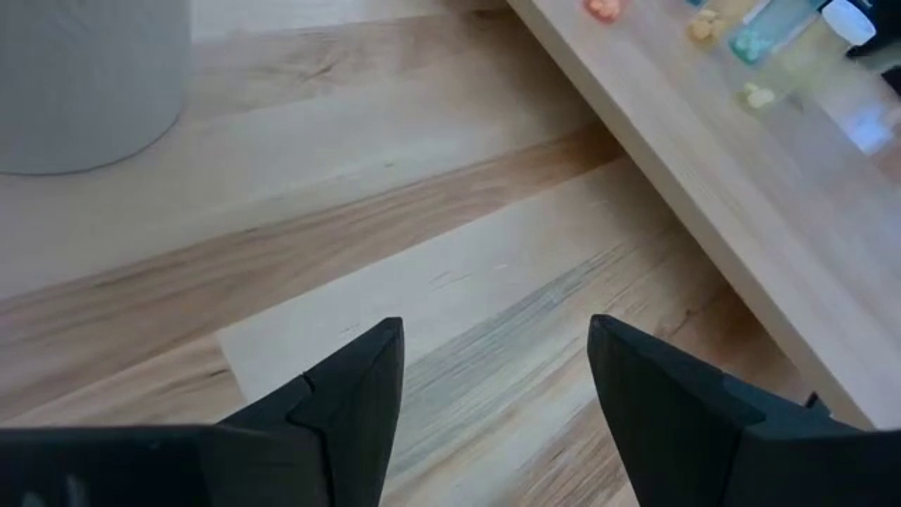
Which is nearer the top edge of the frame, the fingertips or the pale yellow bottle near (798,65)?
The pale yellow bottle near (798,65) is nearer the top of the frame than the fingertips.
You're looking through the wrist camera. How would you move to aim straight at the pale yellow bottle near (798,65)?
18.5 centimetres right and 7.1 centimetres up, then it's aligned.
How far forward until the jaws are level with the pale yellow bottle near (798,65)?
The pale yellow bottle near (798,65): 18.2 centimetres.
